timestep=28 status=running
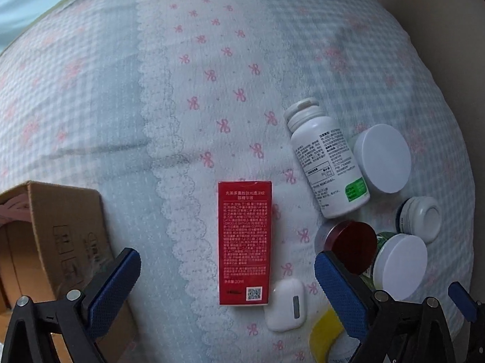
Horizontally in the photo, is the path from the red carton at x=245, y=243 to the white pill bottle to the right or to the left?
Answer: right
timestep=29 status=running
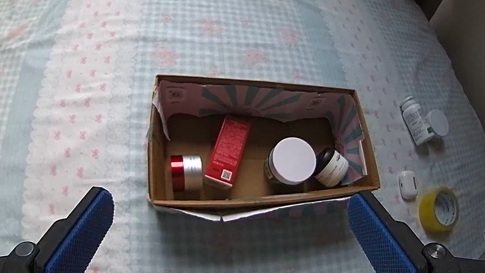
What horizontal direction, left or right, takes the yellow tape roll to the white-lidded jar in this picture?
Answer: left
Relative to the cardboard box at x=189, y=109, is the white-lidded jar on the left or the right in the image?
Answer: right
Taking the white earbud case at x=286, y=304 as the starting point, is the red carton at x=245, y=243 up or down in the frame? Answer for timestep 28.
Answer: up
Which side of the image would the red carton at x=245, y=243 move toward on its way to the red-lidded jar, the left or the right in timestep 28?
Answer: right
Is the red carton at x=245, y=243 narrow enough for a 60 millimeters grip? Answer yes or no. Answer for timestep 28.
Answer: yes
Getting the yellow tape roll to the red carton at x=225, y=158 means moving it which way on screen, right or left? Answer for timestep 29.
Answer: left
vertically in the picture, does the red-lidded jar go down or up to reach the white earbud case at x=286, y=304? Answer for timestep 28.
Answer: down
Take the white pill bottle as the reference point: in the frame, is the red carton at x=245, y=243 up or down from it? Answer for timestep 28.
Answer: down
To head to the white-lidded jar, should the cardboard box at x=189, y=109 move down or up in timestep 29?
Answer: down
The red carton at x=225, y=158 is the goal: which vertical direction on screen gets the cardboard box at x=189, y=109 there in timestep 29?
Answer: down
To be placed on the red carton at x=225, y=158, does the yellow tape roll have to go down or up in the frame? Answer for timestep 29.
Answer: up
